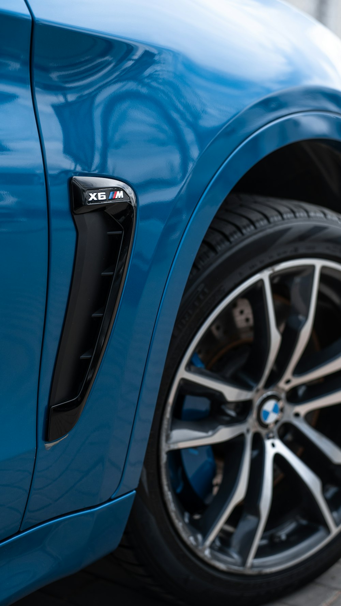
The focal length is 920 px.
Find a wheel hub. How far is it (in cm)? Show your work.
Location: (269, 409)
Edges: (264, 428), (274, 391)
Apparent size = sqrt((274 - 264)^2 + (428 - 391)^2) = 38 px
True size: about 7.1 cm
Distance from the camera = focal length * true size / apparent size = 920 * 7.1 / 38 = 171.9 cm
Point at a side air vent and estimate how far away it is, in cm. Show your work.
Location: (90, 293)
Edges: (60, 437), (112, 179)
Apparent size = sqrt((112 - 60)^2 + (437 - 179)^2) = 263 px
True size: about 38.4 cm
Distance from the camera = focal length * true size / apparent size = 920 * 38.4 / 263 = 134.3 cm
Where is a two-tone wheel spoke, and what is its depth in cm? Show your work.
Location: (301, 319)
Edges: (284, 388), (316, 262)
Apparent size = sqrt((316 - 284)^2 + (388 - 262)^2) = 130 px
True size: about 24.1 cm
Distance from the camera = focal length * true size / apparent size = 920 * 24.1 / 130 = 170.6 cm
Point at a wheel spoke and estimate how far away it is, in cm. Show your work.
Location: (262, 504)
Edges: (249, 567), (268, 440)
Apparent size = sqrt((268 - 249)^2 + (567 - 440)^2) = 128 px
True size: about 23.7 cm
Distance from the camera = focal length * true size / apparent size = 920 * 23.7 / 128 = 170.3 cm
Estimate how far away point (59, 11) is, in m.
1.272
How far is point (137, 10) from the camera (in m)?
1.361
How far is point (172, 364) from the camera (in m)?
1.523
